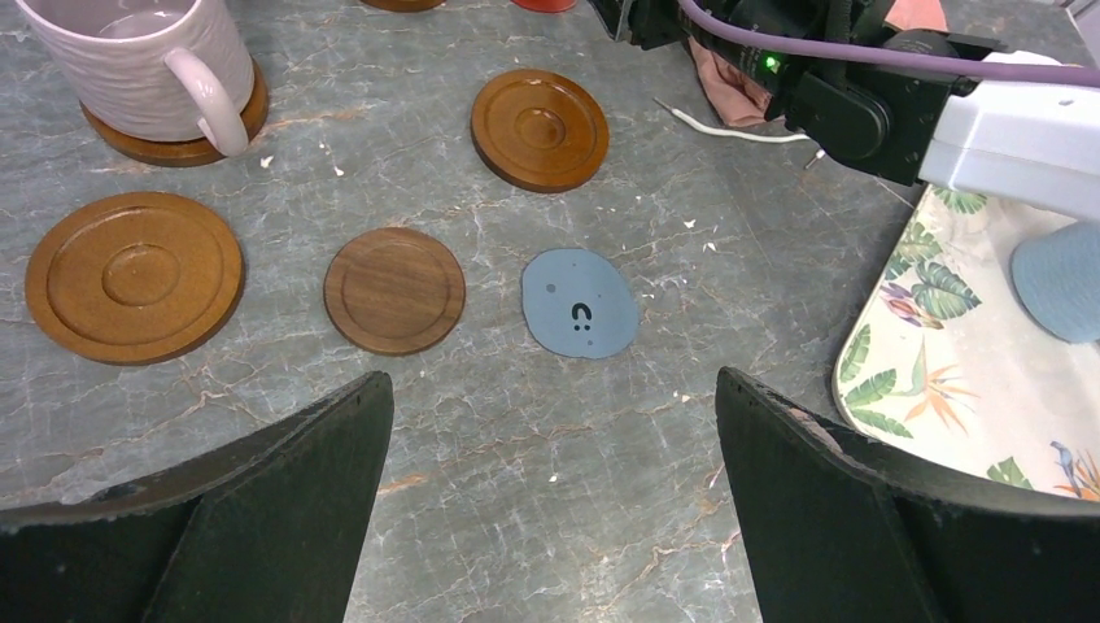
[INFO] distance the rimmed brown disc at pixel (536,122) to the leaf-patterned tray at pixel (960,383) (centimeters): 40
[INFO] the smaller brown disc at pixel (394,282) grip opening (centimeters): 9
[INFO] the blue coaster at pixel (579,301) width, estimated (centimeters): 8
[INFO] the rimmed brown disc at pixel (536,122) real width (centimeters): 11
[INFO] the blue coaster at pixel (579,301) observed depth (centimeters): 40
[INFO] nearer the camera, the smaller brown disc at pixel (394,282) or the rimmed brown disc at pixel (536,122): smaller brown disc
